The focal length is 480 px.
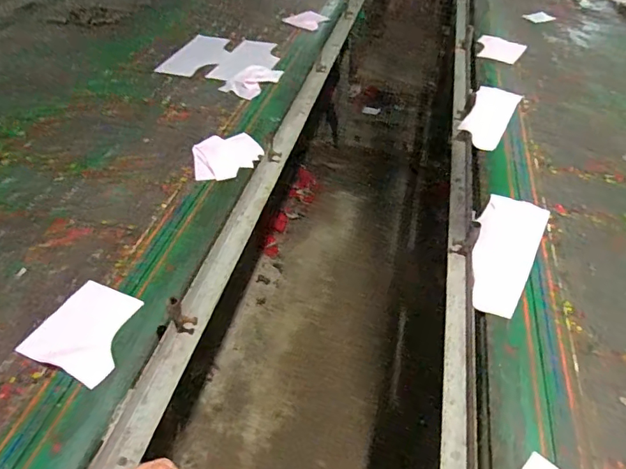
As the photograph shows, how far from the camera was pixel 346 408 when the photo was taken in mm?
1595

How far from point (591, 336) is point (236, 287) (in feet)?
4.839

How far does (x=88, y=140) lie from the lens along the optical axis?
1183mm

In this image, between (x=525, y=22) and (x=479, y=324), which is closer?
(x=479, y=324)

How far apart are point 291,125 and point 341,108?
5.698 ft

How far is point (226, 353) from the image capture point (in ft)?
5.656

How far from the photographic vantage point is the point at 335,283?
6.988 ft

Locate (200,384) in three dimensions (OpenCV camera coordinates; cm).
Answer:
(-39.5, 52.8, 167.6)

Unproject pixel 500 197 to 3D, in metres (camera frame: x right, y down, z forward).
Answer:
(0.380, -0.076, 0.967)

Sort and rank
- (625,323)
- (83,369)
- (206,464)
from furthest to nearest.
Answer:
(206,464) → (625,323) → (83,369)

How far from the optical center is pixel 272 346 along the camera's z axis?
1795 mm

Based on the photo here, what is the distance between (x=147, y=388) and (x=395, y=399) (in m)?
1.109

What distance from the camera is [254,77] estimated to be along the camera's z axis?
1.478m

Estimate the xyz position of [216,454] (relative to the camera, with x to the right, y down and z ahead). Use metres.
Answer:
(-0.298, 0.680, 1.476)

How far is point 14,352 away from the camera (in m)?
0.690

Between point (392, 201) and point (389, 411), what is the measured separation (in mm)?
1230

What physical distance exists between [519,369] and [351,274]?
1.487 m

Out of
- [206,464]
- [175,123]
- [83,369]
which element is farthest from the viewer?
[206,464]

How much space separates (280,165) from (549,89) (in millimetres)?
854

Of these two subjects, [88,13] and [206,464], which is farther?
[88,13]

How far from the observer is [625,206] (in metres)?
0.968

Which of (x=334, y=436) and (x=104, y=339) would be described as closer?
(x=104, y=339)

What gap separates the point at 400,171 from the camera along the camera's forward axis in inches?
107.14
